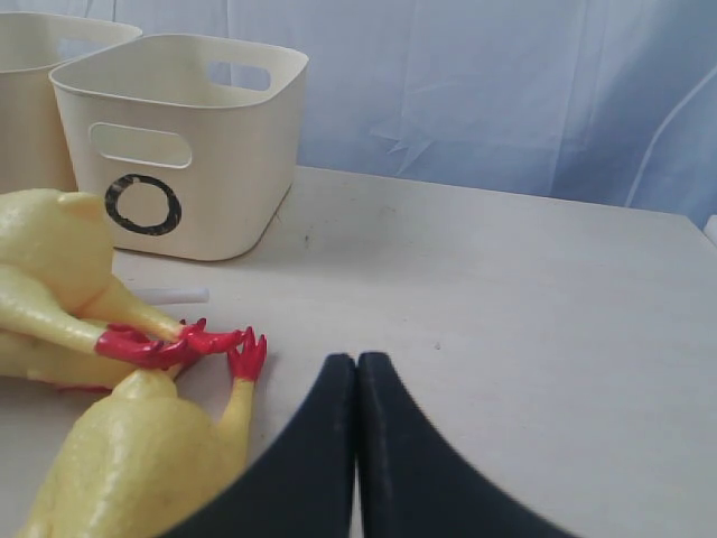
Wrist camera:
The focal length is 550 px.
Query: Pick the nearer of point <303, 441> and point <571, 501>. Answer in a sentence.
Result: Looking at point <303, 441> and point <571, 501>, what sits nearer the lens is point <303, 441>.
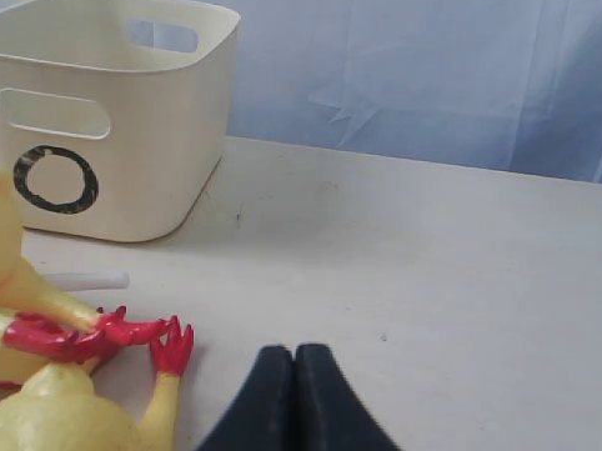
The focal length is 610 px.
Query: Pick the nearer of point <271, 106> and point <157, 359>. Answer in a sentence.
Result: Looking at point <271, 106> and point <157, 359>, what sits nearer the lens is point <157, 359>.
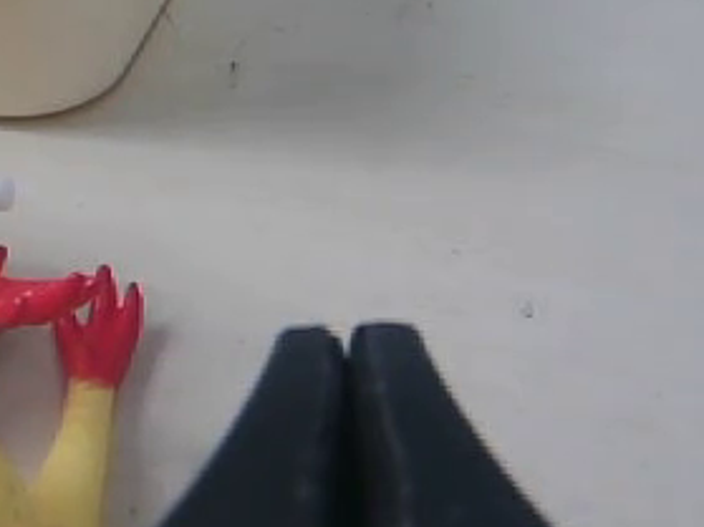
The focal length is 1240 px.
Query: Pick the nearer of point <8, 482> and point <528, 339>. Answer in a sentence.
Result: Looking at point <8, 482> and point <528, 339>, what sits nearer the lens is point <8, 482>.
